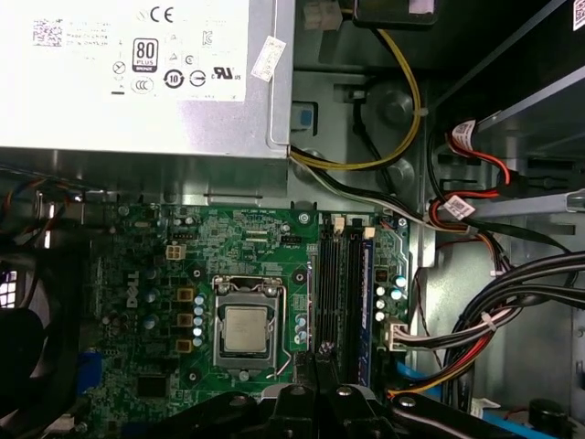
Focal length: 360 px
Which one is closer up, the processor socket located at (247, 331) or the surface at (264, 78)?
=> the surface at (264, 78)
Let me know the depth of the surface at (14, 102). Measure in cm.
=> about 12.4 cm
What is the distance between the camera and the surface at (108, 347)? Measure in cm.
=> about 26.1 cm
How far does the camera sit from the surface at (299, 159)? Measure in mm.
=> about 252 mm
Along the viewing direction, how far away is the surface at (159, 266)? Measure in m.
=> about 0.260 m
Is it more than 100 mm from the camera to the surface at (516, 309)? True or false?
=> true
